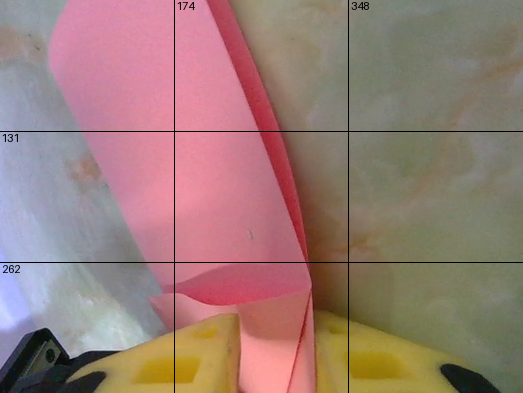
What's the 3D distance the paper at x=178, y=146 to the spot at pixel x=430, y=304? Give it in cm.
7.8 cm.

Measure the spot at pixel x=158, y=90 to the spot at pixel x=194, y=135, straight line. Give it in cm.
1.9 cm.

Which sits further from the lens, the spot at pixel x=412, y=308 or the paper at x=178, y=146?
The paper at x=178, y=146.

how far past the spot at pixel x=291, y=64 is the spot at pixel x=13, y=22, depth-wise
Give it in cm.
11.0 cm.

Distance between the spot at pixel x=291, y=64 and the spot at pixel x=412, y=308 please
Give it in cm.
5.5 cm.

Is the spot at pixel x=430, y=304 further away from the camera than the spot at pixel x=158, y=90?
No.

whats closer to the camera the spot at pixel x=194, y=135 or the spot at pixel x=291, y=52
The spot at pixel x=291, y=52.

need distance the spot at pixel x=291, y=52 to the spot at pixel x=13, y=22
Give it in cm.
18.3 cm.

